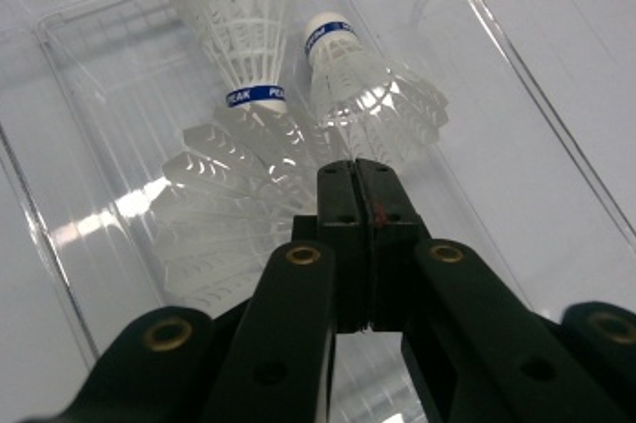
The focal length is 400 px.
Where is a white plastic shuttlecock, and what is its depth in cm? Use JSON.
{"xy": [372, 99], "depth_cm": 15.8}
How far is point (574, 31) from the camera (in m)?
0.231
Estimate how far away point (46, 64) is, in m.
0.190
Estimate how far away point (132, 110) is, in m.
0.190
